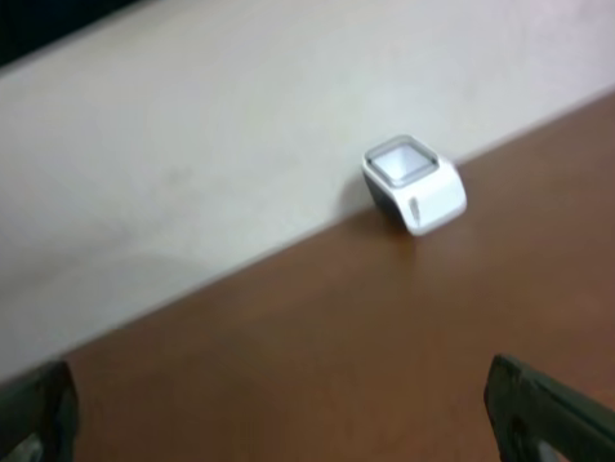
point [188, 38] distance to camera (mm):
540
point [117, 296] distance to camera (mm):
640
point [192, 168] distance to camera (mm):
599
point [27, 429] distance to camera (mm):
75
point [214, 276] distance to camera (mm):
666
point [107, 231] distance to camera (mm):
602
